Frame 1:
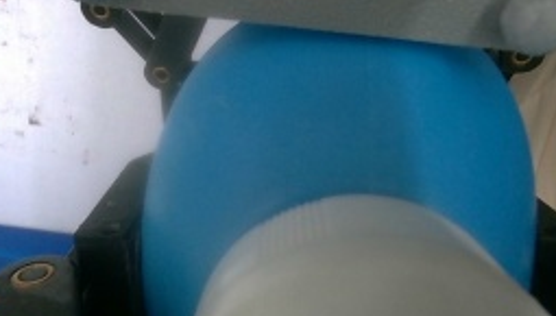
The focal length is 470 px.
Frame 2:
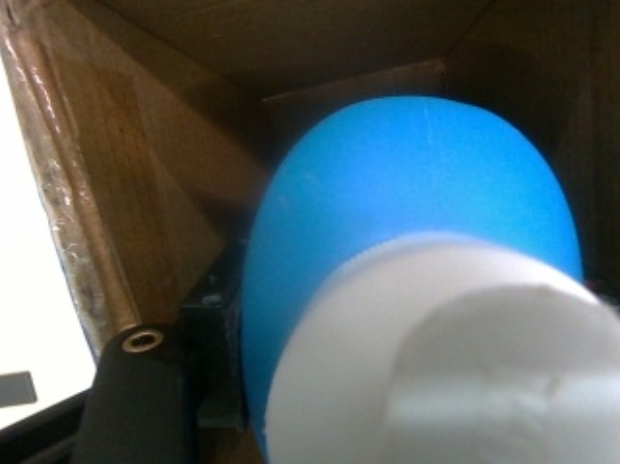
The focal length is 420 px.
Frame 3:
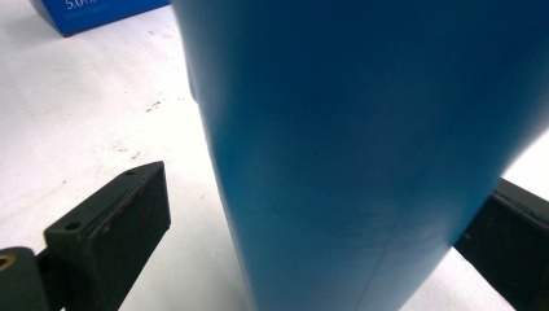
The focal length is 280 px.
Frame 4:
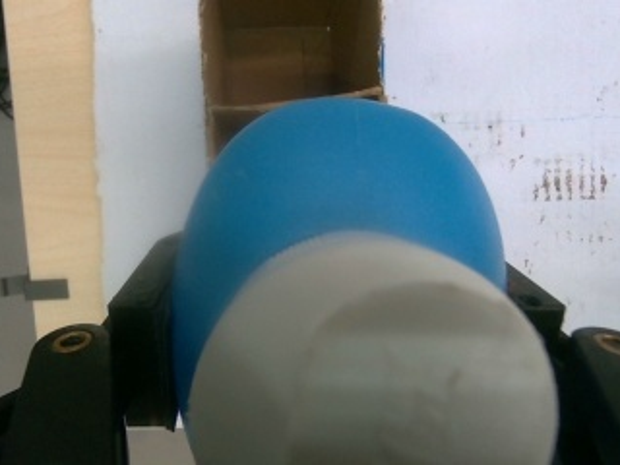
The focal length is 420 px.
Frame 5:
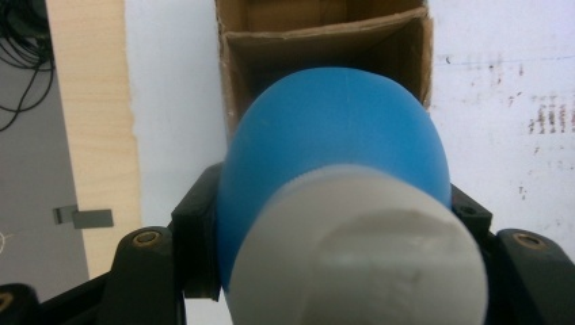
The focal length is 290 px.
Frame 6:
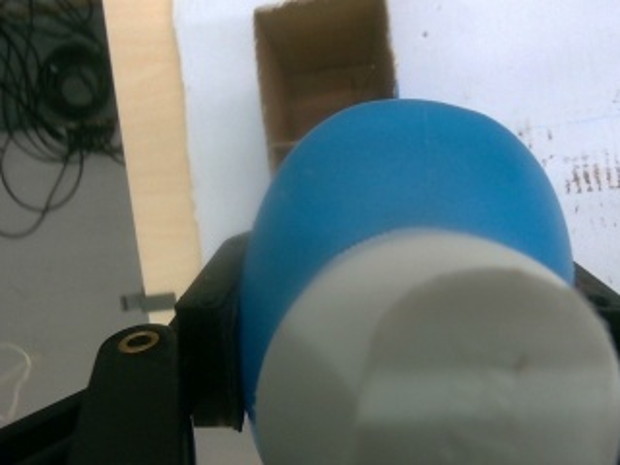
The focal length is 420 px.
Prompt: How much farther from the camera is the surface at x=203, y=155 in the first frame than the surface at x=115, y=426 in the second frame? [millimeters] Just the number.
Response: 20

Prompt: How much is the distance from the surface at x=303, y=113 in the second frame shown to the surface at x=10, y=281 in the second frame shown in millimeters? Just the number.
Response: 208

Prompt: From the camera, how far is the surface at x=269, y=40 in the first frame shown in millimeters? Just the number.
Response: 84

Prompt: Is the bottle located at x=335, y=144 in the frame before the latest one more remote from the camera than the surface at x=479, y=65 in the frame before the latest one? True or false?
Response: False

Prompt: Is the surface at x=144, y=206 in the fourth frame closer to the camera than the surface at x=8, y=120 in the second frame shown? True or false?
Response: False

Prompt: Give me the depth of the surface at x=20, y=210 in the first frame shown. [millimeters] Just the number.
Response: 328

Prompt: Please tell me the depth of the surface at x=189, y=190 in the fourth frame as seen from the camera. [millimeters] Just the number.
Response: 399

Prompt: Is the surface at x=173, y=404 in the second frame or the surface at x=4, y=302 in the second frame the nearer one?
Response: surface at x=173, y=404 in the second frame

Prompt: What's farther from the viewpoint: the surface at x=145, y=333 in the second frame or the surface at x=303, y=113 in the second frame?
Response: surface at x=303, y=113 in the second frame

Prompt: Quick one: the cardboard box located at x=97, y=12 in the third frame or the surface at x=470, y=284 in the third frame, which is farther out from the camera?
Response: cardboard box located at x=97, y=12 in the third frame

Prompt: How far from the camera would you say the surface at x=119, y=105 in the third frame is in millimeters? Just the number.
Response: 242

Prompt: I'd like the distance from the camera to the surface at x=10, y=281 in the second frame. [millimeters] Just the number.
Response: 270

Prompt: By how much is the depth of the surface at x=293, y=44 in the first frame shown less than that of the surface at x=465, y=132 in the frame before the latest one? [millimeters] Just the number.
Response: 227

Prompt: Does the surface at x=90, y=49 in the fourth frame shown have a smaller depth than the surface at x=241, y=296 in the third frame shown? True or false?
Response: False

